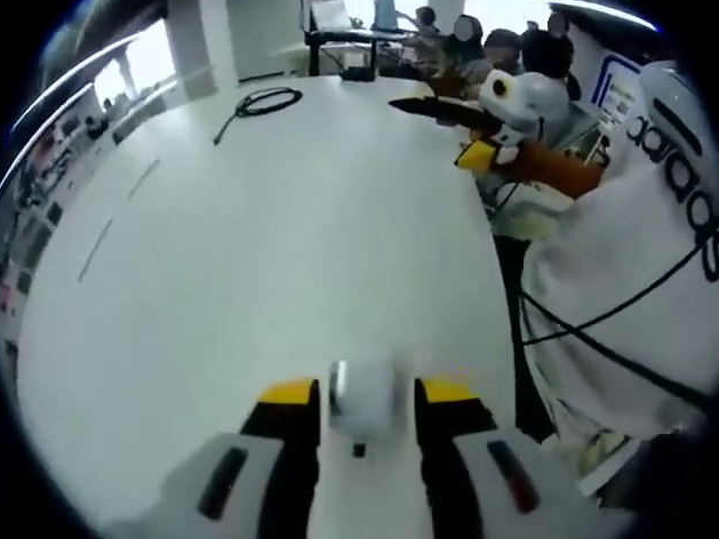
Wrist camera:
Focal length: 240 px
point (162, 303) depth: 6.9 inches
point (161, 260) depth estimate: 8.0 inches
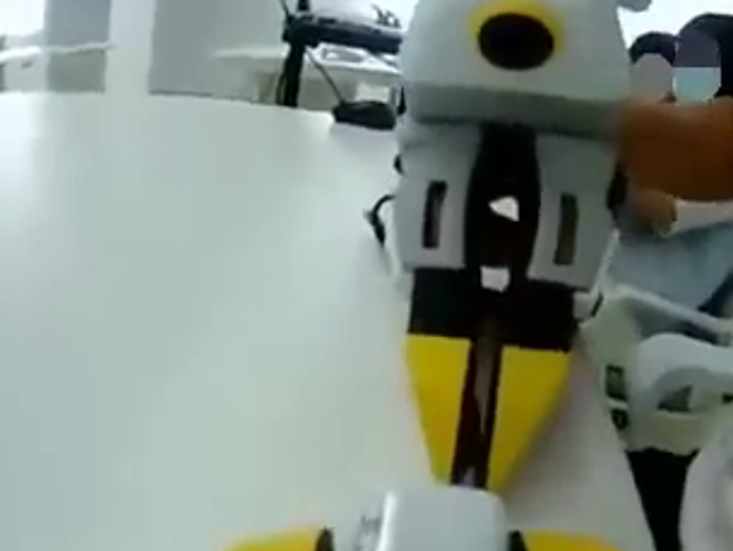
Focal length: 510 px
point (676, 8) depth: 146.1 inches
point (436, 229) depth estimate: 6.7 inches
